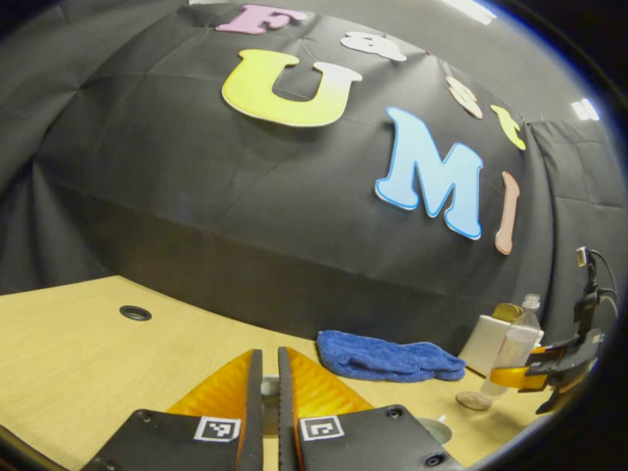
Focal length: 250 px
(1) Give me the range from the camera to the surface at (127,164).
Solution: 42cm.
(2) For this image, determine the depth of the surface at (157,171).
Solution: 44cm.
(3) Say whether the surface at (223,77) is located less than 30cm from the camera that shot this.
Solution: No.
(4) Depth reading at the surface at (104,167)?
Solution: 40cm.
(5) what is distance of the surface at (191,187) to the camera
Solution: 46cm.
(6) Determine the distance from the surface at (127,164) to the surface at (61,237).
Solution: 27cm.
